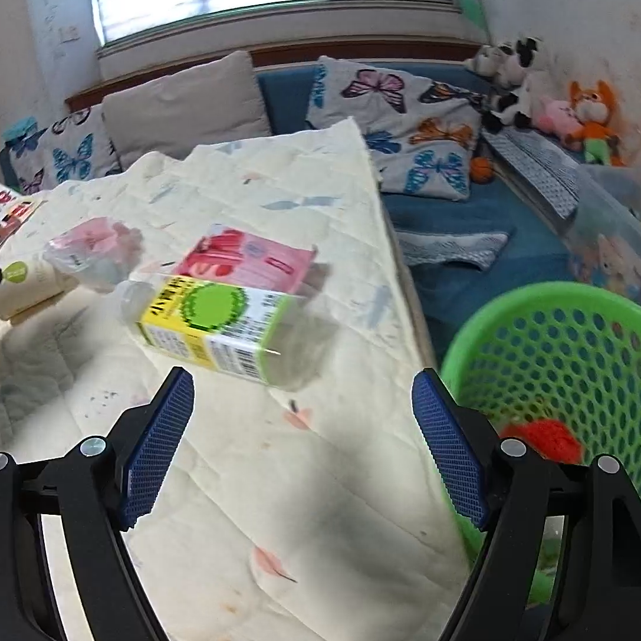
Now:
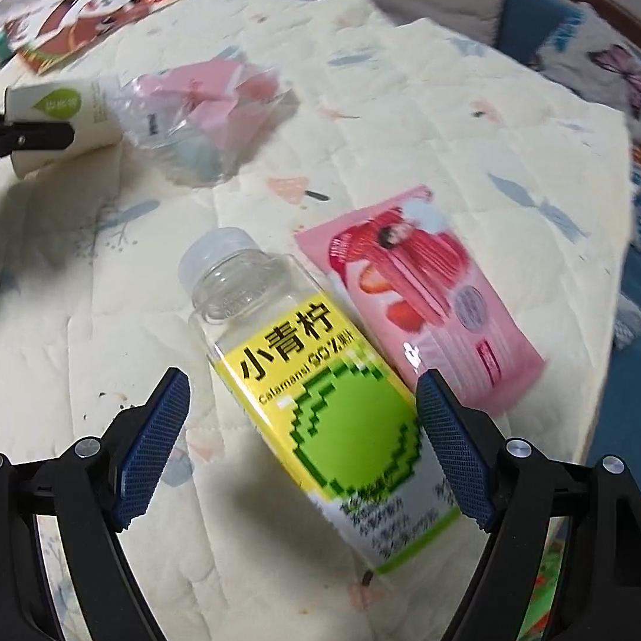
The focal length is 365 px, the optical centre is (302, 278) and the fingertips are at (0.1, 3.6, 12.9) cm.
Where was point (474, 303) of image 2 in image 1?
[254, 246]
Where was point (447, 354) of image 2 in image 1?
[251, 271]
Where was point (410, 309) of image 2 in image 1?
[225, 266]
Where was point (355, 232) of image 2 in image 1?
[188, 257]
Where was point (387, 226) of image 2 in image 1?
[200, 245]
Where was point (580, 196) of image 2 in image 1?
[331, 181]
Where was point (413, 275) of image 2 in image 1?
[220, 254]
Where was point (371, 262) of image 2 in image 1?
[199, 262]
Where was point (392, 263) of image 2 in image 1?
[208, 256]
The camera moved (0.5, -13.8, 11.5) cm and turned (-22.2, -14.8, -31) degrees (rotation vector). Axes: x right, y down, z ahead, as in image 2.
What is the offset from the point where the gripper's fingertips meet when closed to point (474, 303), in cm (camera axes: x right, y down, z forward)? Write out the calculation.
In image 1: (254, 246)
Lens distortion: significant, but it mostly cancels in the depth
Corrected for the turn = (254, 246) rotated by (22.2, 14.8, 31) degrees = (413, 99)
Parallax in y = 99 - 303 = -204 px
Pixels from centre = 99 - 278 = -179 px
Depth = (focal length * move down - pixels from centre * move ahead) / parallax = (365 * (-13.8) - (-179) * 11.5) / (-204) = (-5037 - (-2058.5)) / (-204) = -2978.5 / (-204) = 14.6 cm
Right of the camera ~ 7.5 cm
Down from the camera ~ 1.1 cm
From the fingertips = (right, down, depth) - fingertips = (7.5, 1.1, 14.6) - (0.1, 3.6, 12.9) = (7.4, -2.5, 1.7) cm
Between the fingers? no
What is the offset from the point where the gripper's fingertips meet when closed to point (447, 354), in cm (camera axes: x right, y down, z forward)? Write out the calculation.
In image 1: (251, 271)
Lens distortion: small
Corrected for the turn = (251, 271) rotated by (22.2, 14.8, 31) degrees = (395, 125)
Parallax in y = 125 - 354 = -229 px
Pixels from centre = 125 - 278 = -153 px
Depth = (focal length * move down - pixels from centre * move ahead) / parallax = (365 * (-13.8) - (-153) * 11.5) / (-229) = (-5037 - (-1759.5)) / (-229) = -3277.5 / (-229) = 14.3 cm
Right of the camera ~ 6.1 cm
Down from the camera ~ 3.2 cm
From the fingertips = (right, down, depth) - fingertips = (6.1, 3.2, 14.3) - (0.1, 3.6, 12.9) = (6.0, -0.4, 1.4) cm
Between the fingers? no
